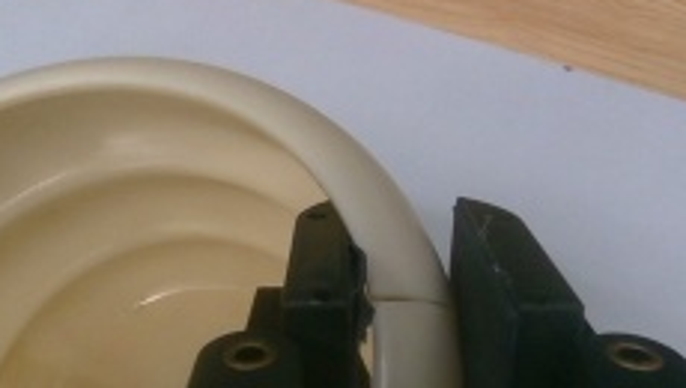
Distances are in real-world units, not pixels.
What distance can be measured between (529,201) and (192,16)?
0.508 ft

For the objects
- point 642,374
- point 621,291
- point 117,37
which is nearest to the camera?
point 642,374

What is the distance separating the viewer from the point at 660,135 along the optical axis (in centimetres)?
22.0

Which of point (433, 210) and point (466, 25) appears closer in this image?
point (433, 210)

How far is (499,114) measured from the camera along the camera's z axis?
0.230 metres

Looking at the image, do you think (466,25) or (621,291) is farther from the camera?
(466,25)

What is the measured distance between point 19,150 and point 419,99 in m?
0.160

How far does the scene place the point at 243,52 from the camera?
25.6 cm

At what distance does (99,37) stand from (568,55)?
0.630 feet

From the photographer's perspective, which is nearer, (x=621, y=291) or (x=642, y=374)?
(x=642, y=374)

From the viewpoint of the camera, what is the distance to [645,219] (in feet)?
0.671

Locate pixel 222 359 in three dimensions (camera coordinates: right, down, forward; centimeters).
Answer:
(-1.3, 1.7, 6.7)

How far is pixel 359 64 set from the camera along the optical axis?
248mm

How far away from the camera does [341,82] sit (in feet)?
0.800

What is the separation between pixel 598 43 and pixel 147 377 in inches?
8.57

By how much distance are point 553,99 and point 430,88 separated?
4.3 centimetres

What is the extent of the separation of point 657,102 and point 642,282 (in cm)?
7.0

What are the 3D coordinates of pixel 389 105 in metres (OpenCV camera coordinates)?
(0.017, -0.032, 0.236)

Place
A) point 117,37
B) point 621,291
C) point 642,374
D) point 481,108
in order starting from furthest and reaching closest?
point 117,37 → point 481,108 → point 621,291 → point 642,374

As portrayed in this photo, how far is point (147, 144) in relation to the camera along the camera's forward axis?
10.5cm

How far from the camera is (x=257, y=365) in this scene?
6.6 centimetres

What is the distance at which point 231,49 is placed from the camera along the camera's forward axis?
0.844 feet

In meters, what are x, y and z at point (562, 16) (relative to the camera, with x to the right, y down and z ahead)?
(0.093, -0.075, 0.279)
